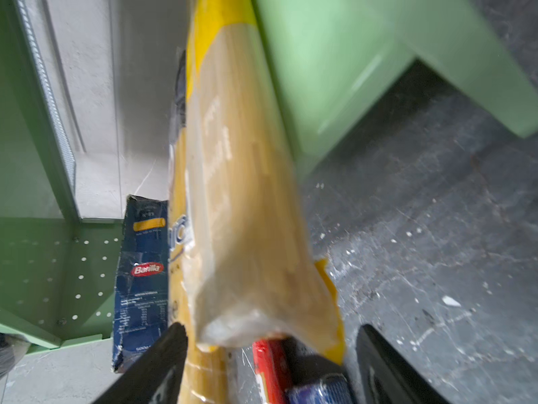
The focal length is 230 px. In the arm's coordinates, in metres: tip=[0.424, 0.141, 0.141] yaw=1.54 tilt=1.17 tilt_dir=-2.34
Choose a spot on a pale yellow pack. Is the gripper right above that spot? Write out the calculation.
Pale yellow pack: pixel (242, 197)
Spot straight below the gripper: (269, 333)
Offset right in the picture ≈ 0.022 m (as if seen from straight overhead; perspective puts the point's pixel left of the landing spot)
Offset up in the picture ≈ 0.047 m
Picture right, in the arm's axes = (cos(yaw), sin(yaw)) = (cos(1.54), sin(1.54)) = (0.031, 1.000)
Picture up, in the arm's axes = (-sin(yaw), cos(yaw)) = (-1.000, 0.031)
Move = offset right * picture right + offset up * picture up = 0.022 * (0.031, 1.000) + 0.047 * (-1.000, 0.031) = (-0.046, 0.023) m
New position = tip + move = (0.424, 0.141) + (-0.046, 0.023) = (0.378, 0.164) m
Distance to move = sqrt((-0.046)^2 + 0.023^2) = 0.051 m
Lined up (within 0.02 m)? 0.051 >= 0.02, so no
